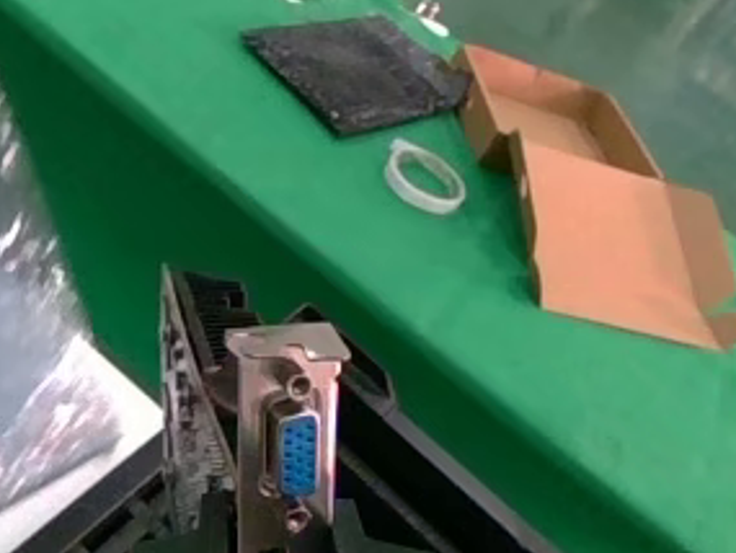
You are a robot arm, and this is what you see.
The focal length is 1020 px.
real distance point (683, 120) to point (368, 290)	3039 mm
camera-to-point (202, 42) distance	1063 mm
closer to viewer point (683, 120) vs point (277, 34)	point (277, 34)
camera-to-point (556, 169) distance	1142 mm
